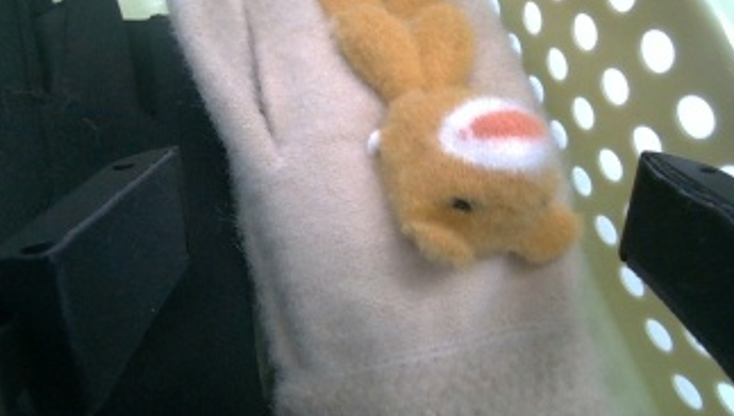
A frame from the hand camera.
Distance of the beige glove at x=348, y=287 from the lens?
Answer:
~10.7 cm
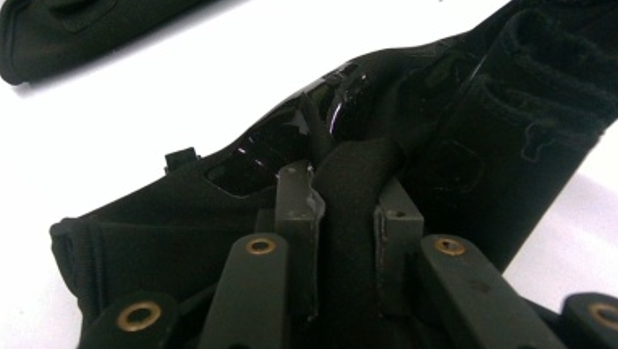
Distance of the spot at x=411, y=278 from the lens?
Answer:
~6.9 cm
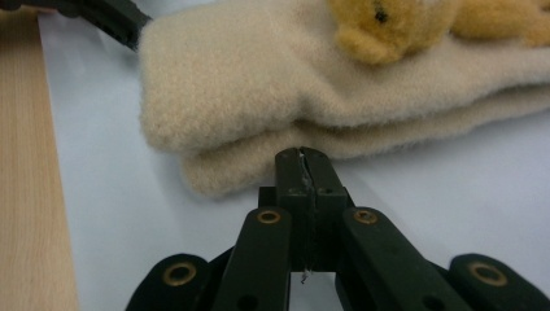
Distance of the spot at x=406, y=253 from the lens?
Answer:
~5.7 cm
